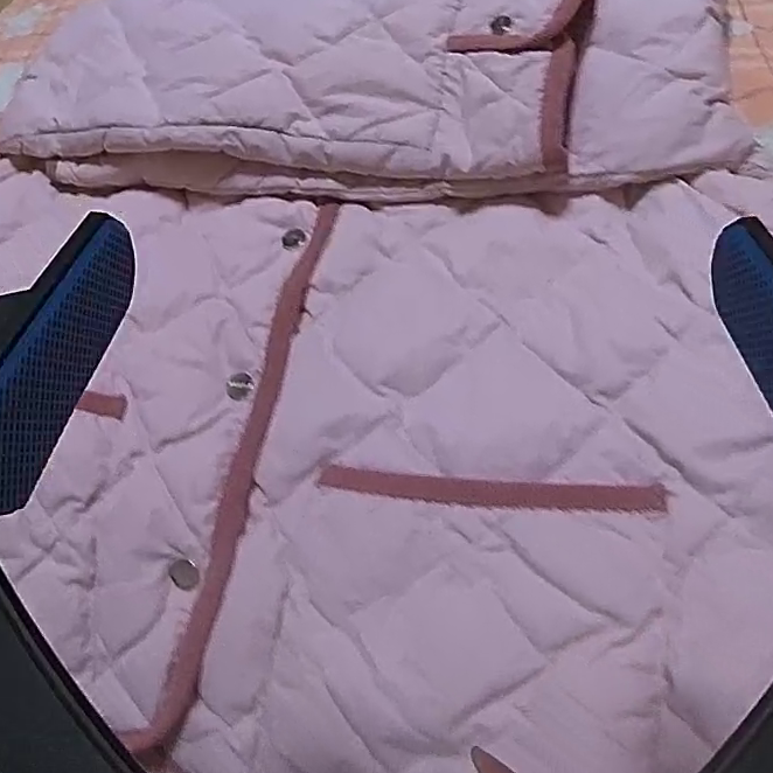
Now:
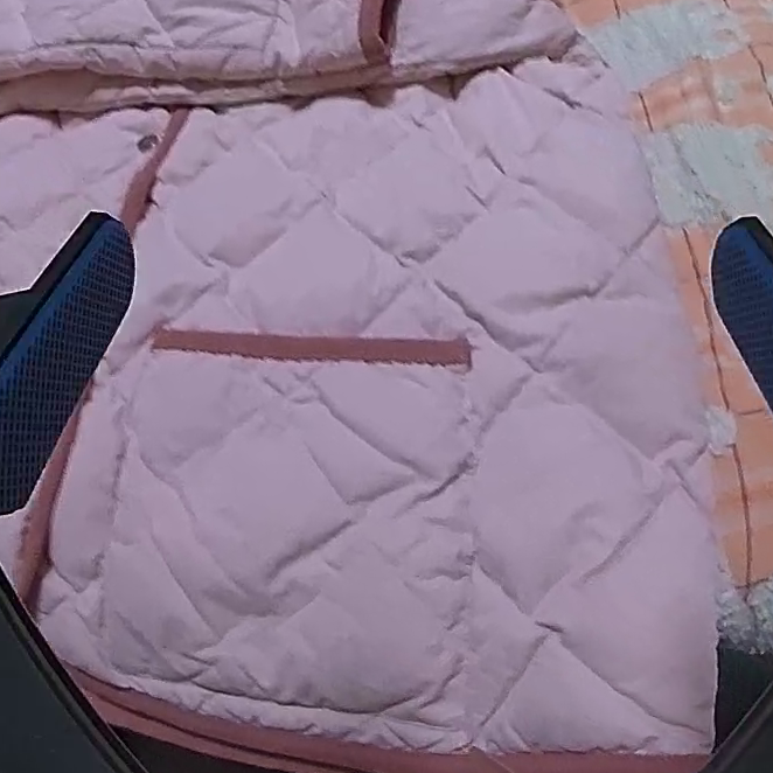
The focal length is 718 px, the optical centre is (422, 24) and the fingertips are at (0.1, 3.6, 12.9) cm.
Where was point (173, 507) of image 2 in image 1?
[349, 655]
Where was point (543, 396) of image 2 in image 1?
[735, 541]
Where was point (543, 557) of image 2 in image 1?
[734, 698]
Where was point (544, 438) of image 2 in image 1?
[739, 584]
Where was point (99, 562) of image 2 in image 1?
[257, 699]
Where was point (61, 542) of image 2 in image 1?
[213, 679]
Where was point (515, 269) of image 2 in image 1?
[711, 411]
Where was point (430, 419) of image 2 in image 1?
[627, 569]
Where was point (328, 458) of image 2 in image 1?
[521, 607]
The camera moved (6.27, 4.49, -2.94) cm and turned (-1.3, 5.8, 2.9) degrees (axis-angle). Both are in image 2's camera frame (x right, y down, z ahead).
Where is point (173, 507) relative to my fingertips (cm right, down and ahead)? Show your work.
In image 1: (349, 655)
Lens distortion: too large to triangulate
Estimated depth: about 22.1 cm
Right of the camera: about -9.8 cm
Down from the camera: about 18.9 cm
From the fingertips = (right, down, depth) - fingertips = (-9.8, 18.9, 22.1) - (0.1, 3.6, 12.9) = (-9.9, 15.3, 9.2) cm
Would closing now pinch that exact spot? no
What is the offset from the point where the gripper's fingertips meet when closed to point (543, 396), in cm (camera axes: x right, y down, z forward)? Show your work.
In image 1: (735, 541)
Lens distortion: too large to triangulate
Estimated depth: about 24.6 cm
Right of the camera: about 4.6 cm
Down from the camera: about 14.3 cm
From the fingertips = (right, down, depth) - fingertips = (4.6, 14.3, 24.6) - (0.1, 3.6, 12.9) = (4.5, 10.7, 11.7) cm
Would closing now pinch that exact spot? no
